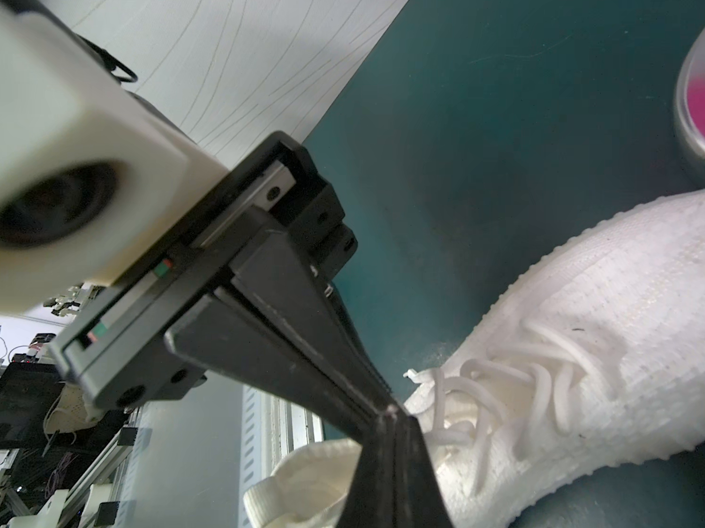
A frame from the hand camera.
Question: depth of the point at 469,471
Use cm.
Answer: 11.3 cm

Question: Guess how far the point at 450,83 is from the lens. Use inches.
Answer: 13.2 in

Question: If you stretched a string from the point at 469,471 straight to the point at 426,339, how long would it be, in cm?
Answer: 12.7 cm

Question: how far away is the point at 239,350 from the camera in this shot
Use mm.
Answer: 101 mm

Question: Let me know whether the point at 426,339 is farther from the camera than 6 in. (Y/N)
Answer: Y

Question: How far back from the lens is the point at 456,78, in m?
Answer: 0.332 m

